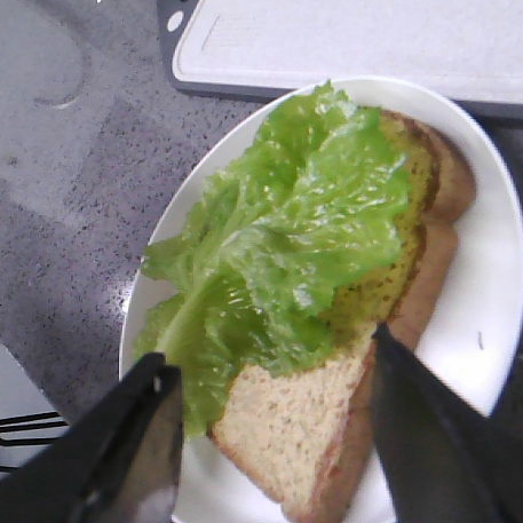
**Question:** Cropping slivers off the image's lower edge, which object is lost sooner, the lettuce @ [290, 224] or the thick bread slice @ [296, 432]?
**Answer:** the thick bread slice

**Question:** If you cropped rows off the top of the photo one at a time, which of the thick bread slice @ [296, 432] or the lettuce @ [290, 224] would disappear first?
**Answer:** the lettuce

